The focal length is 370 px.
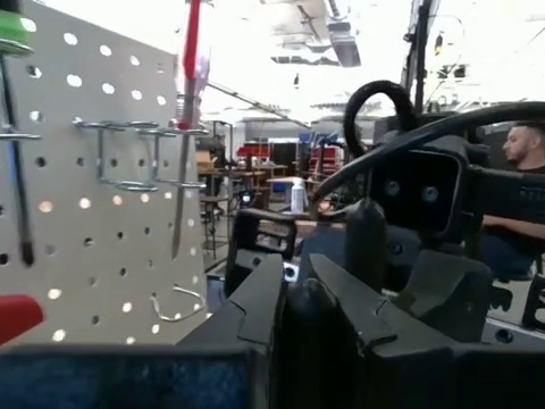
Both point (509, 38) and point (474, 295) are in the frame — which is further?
point (509, 38)

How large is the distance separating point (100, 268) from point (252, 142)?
15.255ft

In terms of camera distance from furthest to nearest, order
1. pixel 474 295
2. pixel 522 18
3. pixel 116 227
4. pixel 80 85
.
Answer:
pixel 522 18 > pixel 116 227 > pixel 80 85 > pixel 474 295

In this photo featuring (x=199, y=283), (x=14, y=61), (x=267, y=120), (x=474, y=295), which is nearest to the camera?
(x=474, y=295)

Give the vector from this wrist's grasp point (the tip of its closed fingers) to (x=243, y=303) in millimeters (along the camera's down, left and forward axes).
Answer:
(0, 14, -37)

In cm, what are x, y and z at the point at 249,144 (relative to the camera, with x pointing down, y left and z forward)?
(-77.7, 30.6, 481.0)

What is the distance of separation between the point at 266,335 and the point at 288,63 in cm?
453.3

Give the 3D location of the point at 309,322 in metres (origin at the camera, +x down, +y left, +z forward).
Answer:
(0.024, -0.008, 0.076)

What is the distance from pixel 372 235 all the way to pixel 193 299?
0.760 ft

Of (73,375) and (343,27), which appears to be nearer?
(73,375)

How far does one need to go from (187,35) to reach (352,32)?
3.885 m

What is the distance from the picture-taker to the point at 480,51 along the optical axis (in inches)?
148.78

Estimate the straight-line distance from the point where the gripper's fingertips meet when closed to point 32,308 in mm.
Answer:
141

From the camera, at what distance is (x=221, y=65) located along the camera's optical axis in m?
4.080

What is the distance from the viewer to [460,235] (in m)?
0.180

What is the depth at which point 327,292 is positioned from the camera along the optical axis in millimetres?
82

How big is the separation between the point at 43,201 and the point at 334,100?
15.394 ft

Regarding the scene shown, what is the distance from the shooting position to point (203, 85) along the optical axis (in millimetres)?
251

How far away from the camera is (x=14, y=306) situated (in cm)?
16.5

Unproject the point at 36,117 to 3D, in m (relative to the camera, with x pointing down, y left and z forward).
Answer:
(-0.047, 0.127, 0.195)

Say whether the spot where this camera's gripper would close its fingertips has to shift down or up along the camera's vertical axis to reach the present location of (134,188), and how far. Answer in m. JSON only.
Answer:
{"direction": "up", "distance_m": 0.031}

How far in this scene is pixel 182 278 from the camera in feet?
0.993

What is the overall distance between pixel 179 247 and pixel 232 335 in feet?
0.818

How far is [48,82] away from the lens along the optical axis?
200 mm

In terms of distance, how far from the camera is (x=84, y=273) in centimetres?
22.2

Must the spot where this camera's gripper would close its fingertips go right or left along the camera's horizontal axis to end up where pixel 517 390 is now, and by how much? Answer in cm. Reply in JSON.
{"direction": "right", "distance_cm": 1.6}

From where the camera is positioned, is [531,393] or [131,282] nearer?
[531,393]
